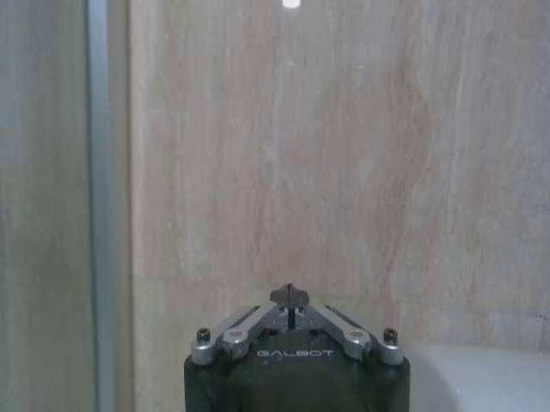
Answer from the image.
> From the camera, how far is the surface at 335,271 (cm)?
The surface at 335,271 sits about 38.6 cm away.
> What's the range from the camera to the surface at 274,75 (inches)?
Depth: 14.3 in.
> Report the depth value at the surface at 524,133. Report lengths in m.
0.357 m.
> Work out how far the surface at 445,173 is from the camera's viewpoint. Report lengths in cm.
Close to 36.6 cm.
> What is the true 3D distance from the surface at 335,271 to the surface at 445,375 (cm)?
The distance is about 15.2 cm.
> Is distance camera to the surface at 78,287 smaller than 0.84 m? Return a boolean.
true
